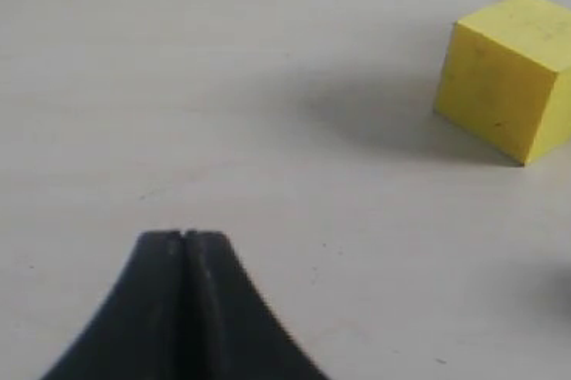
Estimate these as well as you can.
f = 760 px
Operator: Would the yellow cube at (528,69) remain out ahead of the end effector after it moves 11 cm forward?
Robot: yep
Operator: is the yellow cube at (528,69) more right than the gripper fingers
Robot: yep
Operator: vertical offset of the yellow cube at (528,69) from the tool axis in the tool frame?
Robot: down 5.3 cm
